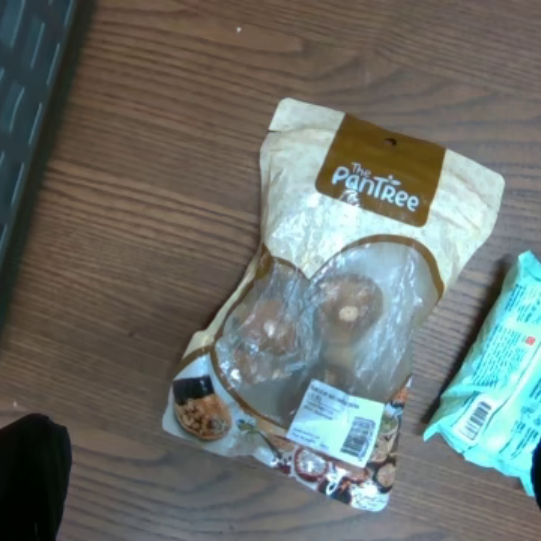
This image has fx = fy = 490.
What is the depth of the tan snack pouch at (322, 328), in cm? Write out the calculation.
Physical span ≈ 21.8 cm
Opposite edges: (270, 466), (397, 133)
Span in pixels = √((397 − 270)² + (466 − 133)²) = 356 px
Depth = focal length × physical span / span in pixels = 490 × 21.8 / 356 = 30.0 cm
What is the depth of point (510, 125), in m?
0.319
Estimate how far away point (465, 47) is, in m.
0.323
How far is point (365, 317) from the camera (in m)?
0.282
